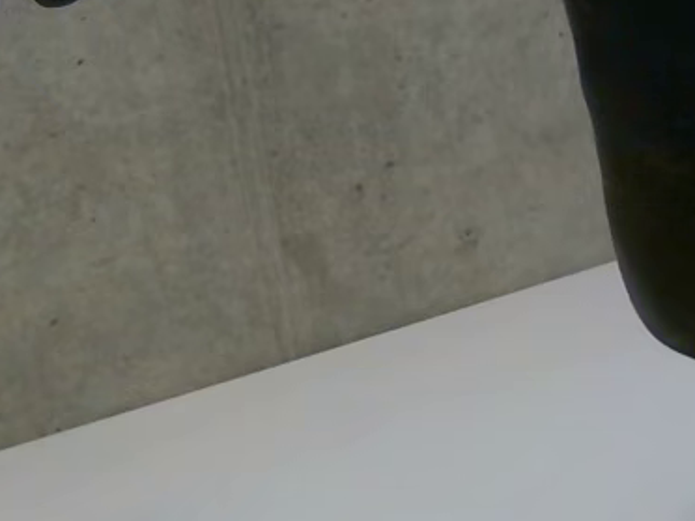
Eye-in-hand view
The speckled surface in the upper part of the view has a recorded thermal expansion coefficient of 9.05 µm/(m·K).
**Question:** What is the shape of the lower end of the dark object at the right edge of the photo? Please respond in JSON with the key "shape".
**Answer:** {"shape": "rounded"}

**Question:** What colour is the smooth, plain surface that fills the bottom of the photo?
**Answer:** The smooth surface at the bottom is white with a slight bluish-grey tint.

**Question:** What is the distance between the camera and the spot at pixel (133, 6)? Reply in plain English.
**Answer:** Along the camera's viewing axis, the spot at pixel (133, 6) is 61.2 cm out.

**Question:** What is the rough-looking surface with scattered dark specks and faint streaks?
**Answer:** It appears to be a bare concrete surface, such as a wall or ceiling.

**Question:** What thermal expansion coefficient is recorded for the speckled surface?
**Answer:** 9.05 µm/(m·K)

